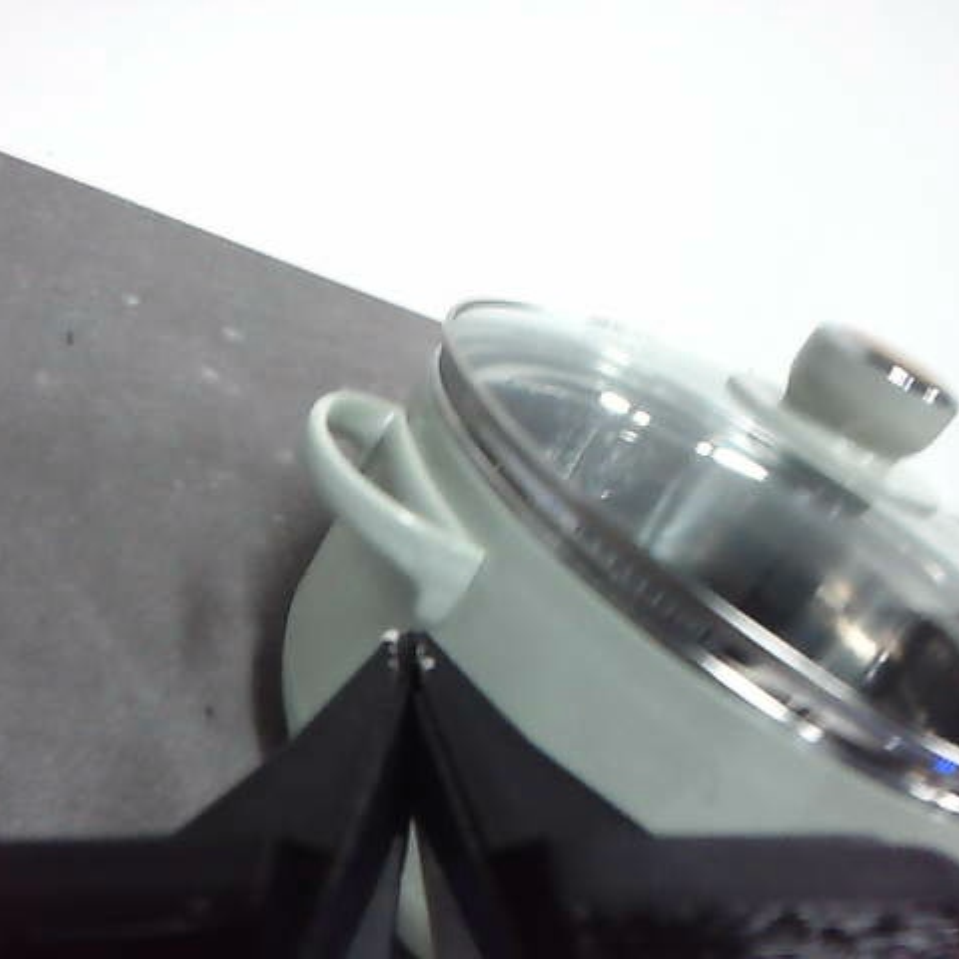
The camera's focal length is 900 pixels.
<question>pointing line of jaws within 3.3 centimeters of the pot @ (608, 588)
Return a boolean.</question>
<answer>false</answer>
<question>tcp to the pot along the approach axis, how far
Report lengths in centimetres.</question>
<answer>6.5</answer>
